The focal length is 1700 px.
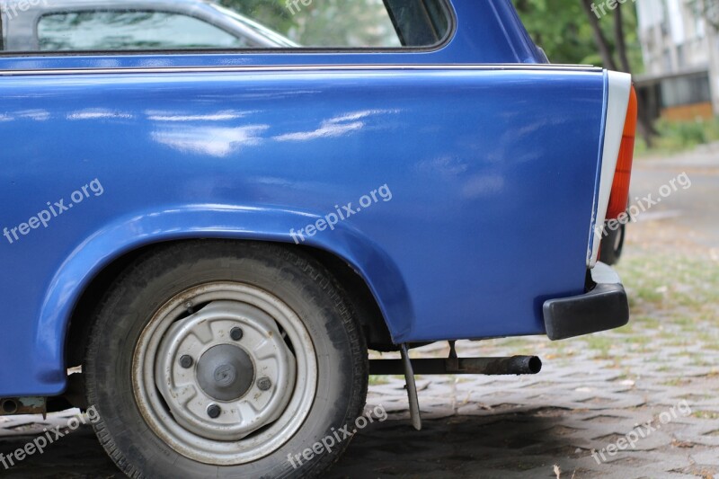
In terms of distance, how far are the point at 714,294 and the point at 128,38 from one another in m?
8.27

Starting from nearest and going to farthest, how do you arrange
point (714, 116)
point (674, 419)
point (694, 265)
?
point (674, 419)
point (694, 265)
point (714, 116)

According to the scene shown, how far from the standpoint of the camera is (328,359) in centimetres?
515

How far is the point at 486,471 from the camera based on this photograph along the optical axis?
19.4 ft

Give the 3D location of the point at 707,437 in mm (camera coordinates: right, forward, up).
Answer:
(1336, 6506, -759)

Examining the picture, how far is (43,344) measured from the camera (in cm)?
495

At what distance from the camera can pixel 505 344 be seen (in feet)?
34.4

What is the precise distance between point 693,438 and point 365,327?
1595 mm

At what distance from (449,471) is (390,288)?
116cm

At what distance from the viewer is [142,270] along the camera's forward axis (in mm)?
5036

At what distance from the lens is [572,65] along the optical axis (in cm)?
545

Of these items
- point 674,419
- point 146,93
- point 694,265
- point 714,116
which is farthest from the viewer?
point 714,116

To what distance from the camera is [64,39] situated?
584cm

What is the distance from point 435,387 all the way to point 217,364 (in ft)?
11.3

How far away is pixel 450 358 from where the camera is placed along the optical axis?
5.93 m

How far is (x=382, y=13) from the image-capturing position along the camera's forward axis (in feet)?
18.5

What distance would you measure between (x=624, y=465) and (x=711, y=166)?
37022 millimetres

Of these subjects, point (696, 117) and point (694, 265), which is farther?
point (696, 117)

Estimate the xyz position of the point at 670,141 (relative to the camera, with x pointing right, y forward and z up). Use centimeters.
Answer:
(1098, 5978, 345)

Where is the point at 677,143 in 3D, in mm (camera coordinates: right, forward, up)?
(10960, 58499, 3317)

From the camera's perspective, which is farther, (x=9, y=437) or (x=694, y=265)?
(x=694, y=265)

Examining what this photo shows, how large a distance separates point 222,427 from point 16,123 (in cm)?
112
